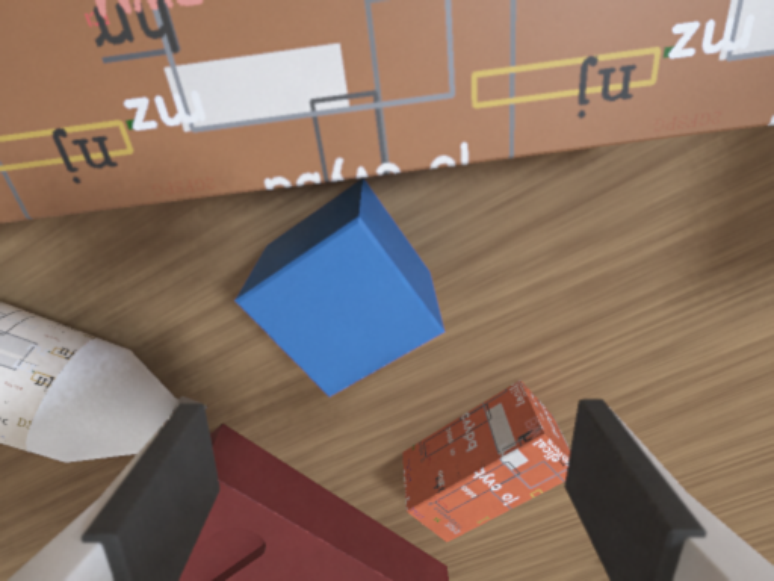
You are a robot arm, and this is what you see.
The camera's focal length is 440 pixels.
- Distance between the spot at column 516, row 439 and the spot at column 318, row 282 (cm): 12.8 centimeters
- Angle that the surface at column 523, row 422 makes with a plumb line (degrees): 0°
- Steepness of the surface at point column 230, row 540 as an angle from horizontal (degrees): 0°
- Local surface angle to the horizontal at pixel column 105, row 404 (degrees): 55°
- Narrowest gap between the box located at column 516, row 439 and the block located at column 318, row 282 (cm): 8.2 centimeters
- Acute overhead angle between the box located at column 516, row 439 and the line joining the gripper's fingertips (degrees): 40°
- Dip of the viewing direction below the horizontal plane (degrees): 62°
